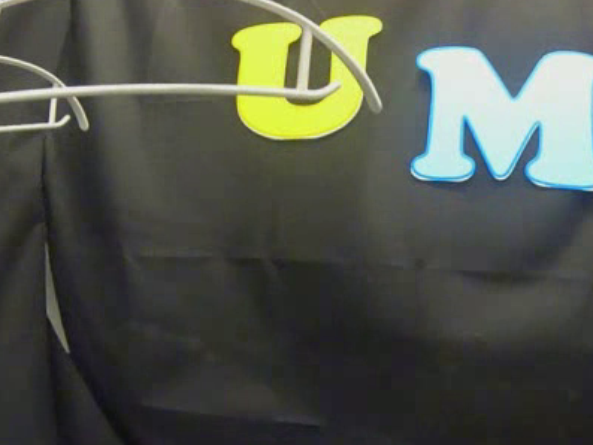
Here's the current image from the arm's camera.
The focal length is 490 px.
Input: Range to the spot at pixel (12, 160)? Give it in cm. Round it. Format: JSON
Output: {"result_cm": 94}
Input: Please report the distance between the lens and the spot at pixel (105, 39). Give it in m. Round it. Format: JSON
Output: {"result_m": 1.01}
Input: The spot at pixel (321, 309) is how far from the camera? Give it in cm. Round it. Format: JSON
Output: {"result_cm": 81}
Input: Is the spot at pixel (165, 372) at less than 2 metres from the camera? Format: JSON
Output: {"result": true}
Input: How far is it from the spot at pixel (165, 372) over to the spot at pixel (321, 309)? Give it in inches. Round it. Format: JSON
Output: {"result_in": 15}
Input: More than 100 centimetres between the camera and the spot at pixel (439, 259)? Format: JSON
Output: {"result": false}
